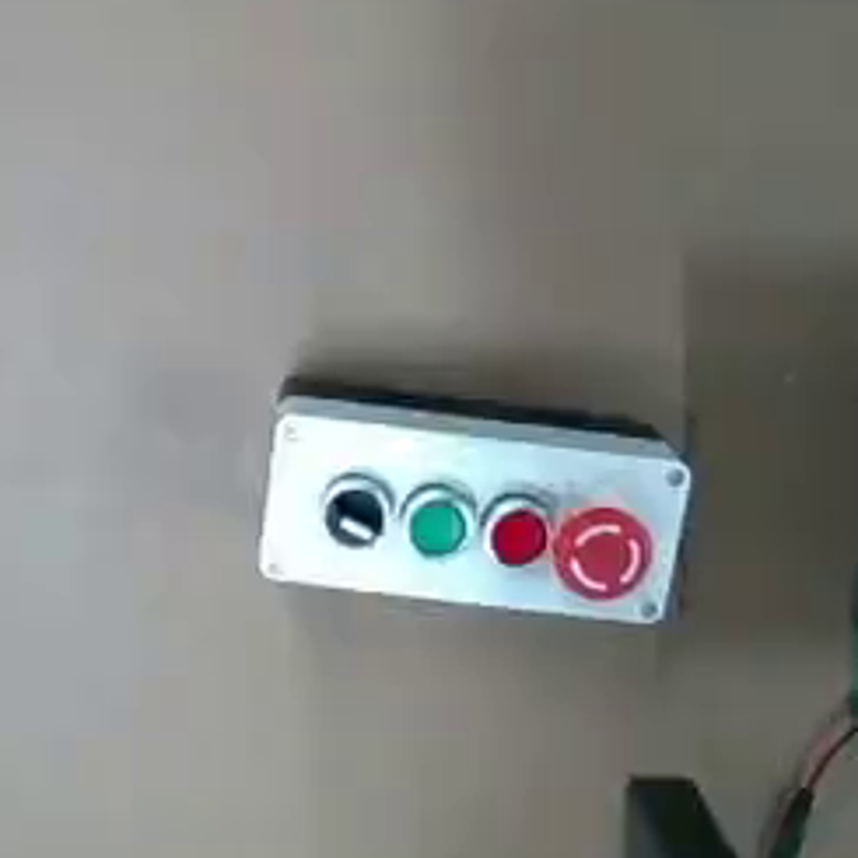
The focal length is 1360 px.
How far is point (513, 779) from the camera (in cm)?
65.5
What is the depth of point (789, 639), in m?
0.641
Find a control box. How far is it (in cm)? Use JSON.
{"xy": [446, 499], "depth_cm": 54.8}
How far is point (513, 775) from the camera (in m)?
0.654
